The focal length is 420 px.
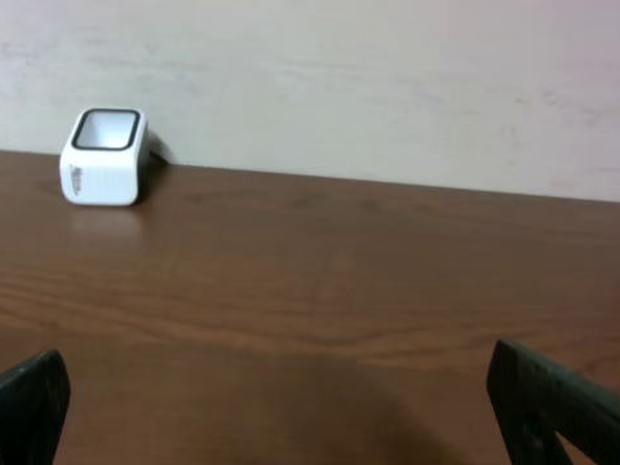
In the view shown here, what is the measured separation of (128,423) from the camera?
9.86 inches

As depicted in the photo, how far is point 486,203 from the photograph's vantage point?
57.2 cm

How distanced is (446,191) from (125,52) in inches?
18.12

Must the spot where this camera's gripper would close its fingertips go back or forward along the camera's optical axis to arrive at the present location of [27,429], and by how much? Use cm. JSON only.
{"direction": "back", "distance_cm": 1.8}

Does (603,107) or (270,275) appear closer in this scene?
(270,275)

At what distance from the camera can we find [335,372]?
0.30 meters

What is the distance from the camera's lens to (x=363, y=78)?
1.730 ft

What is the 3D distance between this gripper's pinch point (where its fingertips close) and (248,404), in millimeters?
198

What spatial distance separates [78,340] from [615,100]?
0.64 meters

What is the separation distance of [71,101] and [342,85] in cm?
36.8

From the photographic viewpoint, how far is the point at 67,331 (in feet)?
1.00

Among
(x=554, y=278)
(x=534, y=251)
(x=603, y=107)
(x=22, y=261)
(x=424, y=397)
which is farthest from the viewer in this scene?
(x=603, y=107)

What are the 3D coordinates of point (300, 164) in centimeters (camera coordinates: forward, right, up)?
(58.6, -1.5, 9.4)

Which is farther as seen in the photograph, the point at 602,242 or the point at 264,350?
the point at 602,242

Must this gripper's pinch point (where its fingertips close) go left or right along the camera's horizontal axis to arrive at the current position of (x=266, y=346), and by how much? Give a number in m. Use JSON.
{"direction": "left", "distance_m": 0.024}

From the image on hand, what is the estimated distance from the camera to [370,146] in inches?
22.44

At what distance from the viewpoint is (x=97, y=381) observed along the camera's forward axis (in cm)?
27.2

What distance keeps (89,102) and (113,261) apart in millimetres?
284

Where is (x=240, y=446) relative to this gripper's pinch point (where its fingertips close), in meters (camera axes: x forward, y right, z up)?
(0.154, -0.032, -0.094)

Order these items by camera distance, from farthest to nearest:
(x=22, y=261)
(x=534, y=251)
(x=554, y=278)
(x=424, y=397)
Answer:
(x=534, y=251), (x=554, y=278), (x=22, y=261), (x=424, y=397)

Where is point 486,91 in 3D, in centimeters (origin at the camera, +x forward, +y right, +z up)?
(53.3, 21.4, 17.3)

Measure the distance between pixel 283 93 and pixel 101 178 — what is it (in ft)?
0.81

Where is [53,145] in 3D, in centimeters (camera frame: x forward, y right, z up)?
(57.6, -37.4, 12.7)

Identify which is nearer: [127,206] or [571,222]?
[127,206]

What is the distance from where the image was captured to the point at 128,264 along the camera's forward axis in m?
0.38

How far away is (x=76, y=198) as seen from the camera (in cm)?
45.5

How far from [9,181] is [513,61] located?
0.64m
